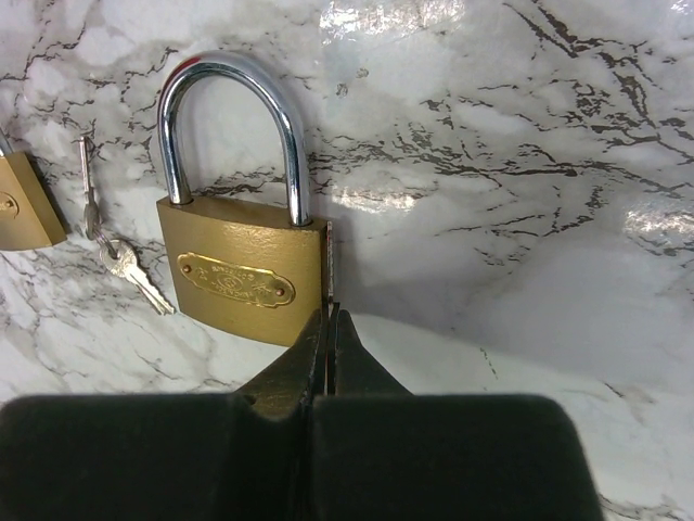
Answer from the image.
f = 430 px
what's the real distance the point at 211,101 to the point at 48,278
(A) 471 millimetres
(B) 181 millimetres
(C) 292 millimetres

(B)

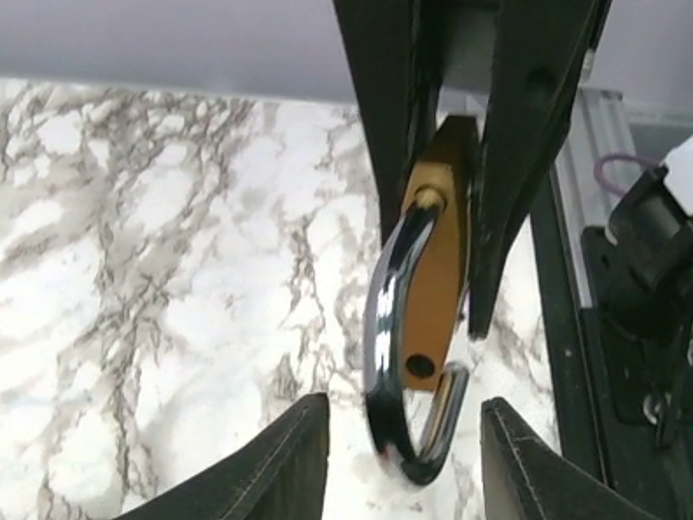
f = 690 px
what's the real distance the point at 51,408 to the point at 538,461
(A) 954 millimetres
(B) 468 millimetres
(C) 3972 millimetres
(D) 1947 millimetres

(B)

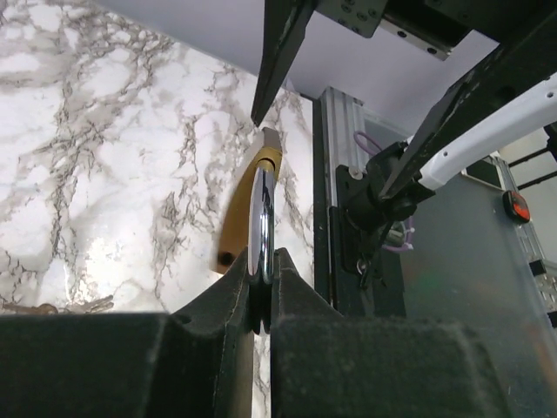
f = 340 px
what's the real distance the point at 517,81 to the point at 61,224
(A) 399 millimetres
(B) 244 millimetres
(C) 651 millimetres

(A)

